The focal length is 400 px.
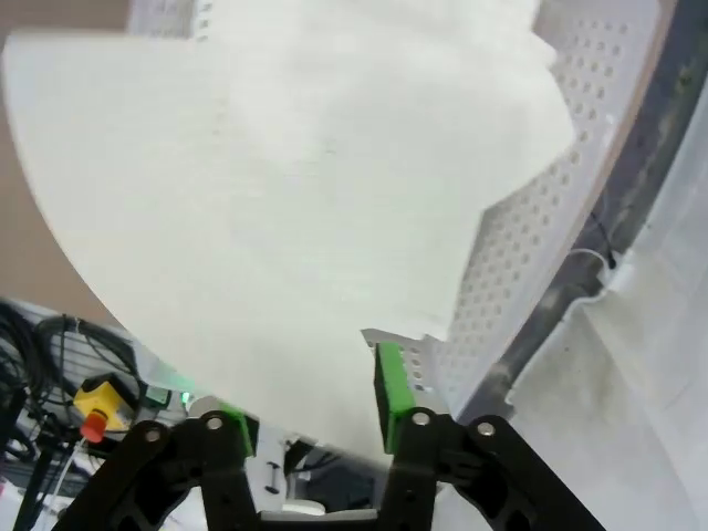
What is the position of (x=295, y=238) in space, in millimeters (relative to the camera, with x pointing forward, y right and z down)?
(235, -35, -22)

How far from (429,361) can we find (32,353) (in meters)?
0.607

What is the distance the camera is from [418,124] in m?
0.202

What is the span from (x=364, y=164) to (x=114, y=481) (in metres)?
0.187

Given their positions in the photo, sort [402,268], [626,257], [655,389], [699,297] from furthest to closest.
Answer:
[626,257]
[655,389]
[699,297]
[402,268]

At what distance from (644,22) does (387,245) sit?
7.46 inches

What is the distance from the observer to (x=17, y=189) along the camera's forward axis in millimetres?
223

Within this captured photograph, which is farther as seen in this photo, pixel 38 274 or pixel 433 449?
pixel 38 274

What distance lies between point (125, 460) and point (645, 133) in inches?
61.11

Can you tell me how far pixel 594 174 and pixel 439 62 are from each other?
9.5cm

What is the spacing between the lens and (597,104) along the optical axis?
15.2 cm

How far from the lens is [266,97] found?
0.185 meters

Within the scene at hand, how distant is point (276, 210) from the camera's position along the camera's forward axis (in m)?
0.223

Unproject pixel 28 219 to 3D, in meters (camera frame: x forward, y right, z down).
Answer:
(0.238, -0.256, -0.043)

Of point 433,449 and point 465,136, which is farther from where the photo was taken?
point 465,136

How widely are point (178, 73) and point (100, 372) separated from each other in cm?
55.6

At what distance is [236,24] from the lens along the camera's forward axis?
0.510 ft

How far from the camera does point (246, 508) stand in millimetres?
71

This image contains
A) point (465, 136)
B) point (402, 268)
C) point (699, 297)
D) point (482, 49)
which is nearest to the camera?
point (482, 49)

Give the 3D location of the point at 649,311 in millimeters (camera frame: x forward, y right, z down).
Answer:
(1082, 983, 121)

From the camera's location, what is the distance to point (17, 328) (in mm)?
471

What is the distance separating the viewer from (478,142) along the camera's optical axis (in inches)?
8.12

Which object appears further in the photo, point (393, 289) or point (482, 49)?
point (393, 289)
